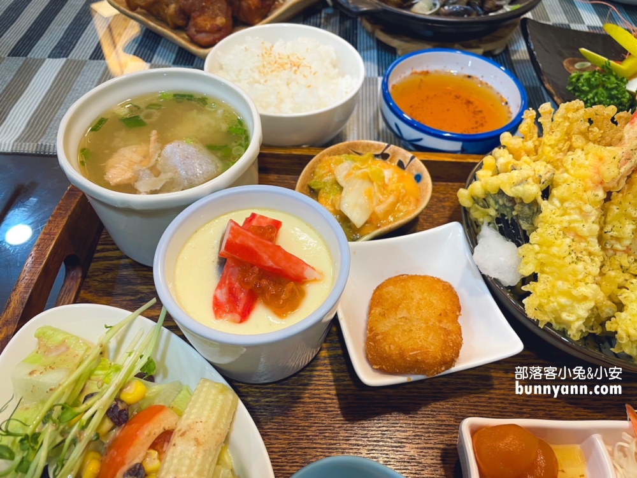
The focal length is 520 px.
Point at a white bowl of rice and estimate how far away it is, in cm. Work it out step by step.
Location: (293, 79)
Endpoints: (216, 44), (353, 109)
Apparent size = sqrt((353 - 216)^2 + (109 - 44)^2) = 152 px
Physical size ≈ 10.7 cm
Distance from the camera = focal length * physical size / apparent size = 520 * 10.7 / 152 = 36.6 cm
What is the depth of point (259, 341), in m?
0.205
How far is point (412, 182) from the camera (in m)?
0.312
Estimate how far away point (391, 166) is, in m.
0.319
